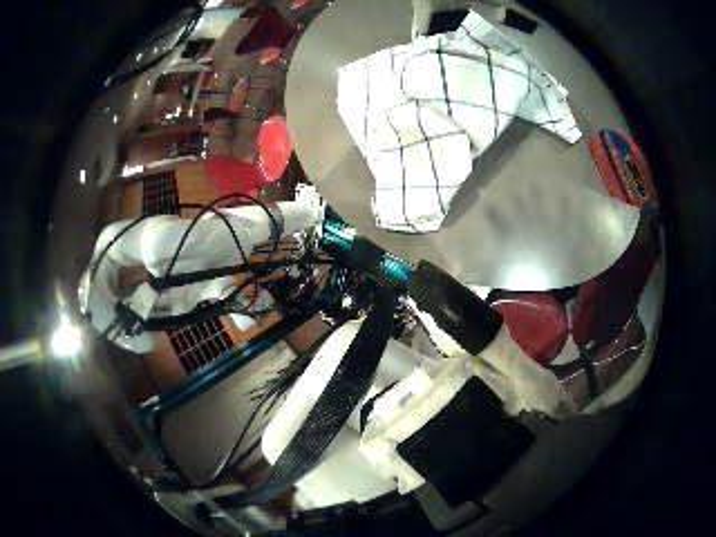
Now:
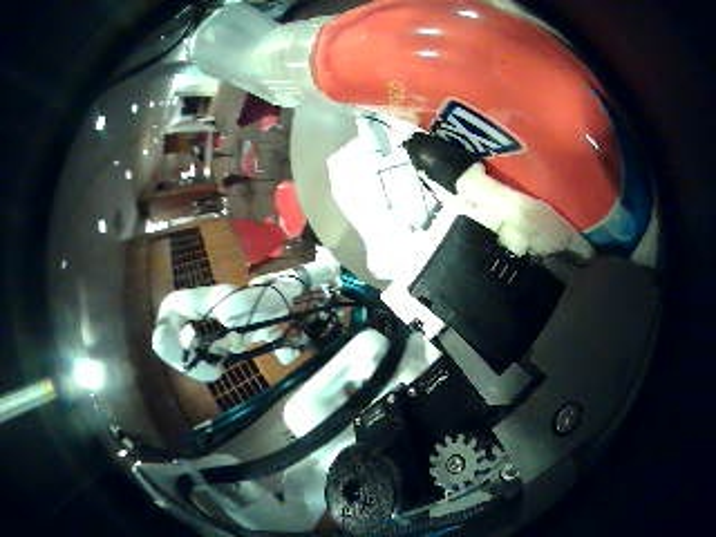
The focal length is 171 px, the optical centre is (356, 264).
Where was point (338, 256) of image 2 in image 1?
[325, 194]
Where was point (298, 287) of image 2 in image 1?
[265, 231]
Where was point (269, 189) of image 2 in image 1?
[254, 125]
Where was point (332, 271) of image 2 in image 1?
[313, 217]
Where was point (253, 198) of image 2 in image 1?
[236, 136]
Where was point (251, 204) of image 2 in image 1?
[232, 143]
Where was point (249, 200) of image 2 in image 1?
[230, 139]
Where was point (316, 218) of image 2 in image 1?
[307, 141]
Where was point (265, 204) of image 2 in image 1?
[246, 142]
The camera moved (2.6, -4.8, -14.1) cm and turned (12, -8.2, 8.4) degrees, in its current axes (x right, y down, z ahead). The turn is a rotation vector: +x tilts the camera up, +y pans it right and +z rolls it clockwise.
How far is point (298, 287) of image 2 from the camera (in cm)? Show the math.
Match in image 1: (265, 231)
Lens distortion: too large to triangulate
Depth by eye ≈ 55.2 cm
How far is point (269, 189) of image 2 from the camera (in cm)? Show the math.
Match in image 1: (254, 125)
Lens distortion: too large to triangulate
Depth by eye ≈ 209.6 cm
